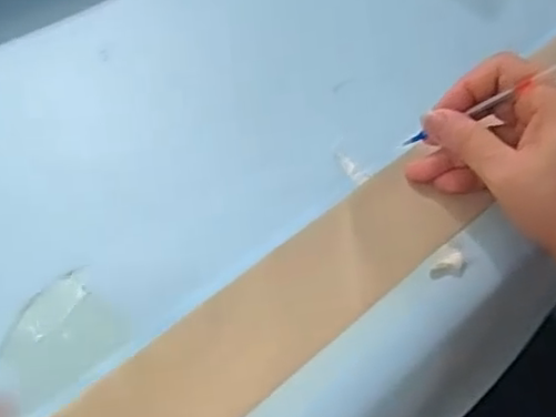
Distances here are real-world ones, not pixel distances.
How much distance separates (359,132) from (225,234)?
110 mm

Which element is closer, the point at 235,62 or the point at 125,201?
the point at 125,201

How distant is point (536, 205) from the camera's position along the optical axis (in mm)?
351

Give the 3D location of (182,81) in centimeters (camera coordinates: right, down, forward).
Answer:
(-6.2, -8.3, 44.6)

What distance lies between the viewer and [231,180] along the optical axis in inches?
15.83

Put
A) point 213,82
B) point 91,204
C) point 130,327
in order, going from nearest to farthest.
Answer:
point 130,327, point 91,204, point 213,82

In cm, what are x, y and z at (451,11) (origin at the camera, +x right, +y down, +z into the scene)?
(12.4, -14.2, 50.8)

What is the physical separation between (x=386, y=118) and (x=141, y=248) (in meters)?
0.18

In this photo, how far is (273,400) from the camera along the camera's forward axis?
32.4 cm

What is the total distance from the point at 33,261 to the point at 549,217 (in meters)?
0.26

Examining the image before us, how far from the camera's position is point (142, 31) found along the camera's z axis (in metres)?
0.47

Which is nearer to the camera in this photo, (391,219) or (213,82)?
(391,219)

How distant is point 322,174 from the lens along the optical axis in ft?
1.34

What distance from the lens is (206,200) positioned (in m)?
0.39

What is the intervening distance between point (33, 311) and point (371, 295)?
0.567 feet

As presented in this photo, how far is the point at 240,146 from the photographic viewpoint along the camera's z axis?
418mm

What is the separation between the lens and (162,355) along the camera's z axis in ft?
1.05

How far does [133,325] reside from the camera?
1.139ft

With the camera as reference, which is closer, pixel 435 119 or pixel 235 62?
pixel 435 119

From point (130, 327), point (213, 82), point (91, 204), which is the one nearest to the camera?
point (130, 327)

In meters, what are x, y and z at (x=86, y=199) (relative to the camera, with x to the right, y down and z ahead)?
(-0.108, -0.005, 0.384)

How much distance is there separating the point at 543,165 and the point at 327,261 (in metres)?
0.12

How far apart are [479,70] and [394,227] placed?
96 mm
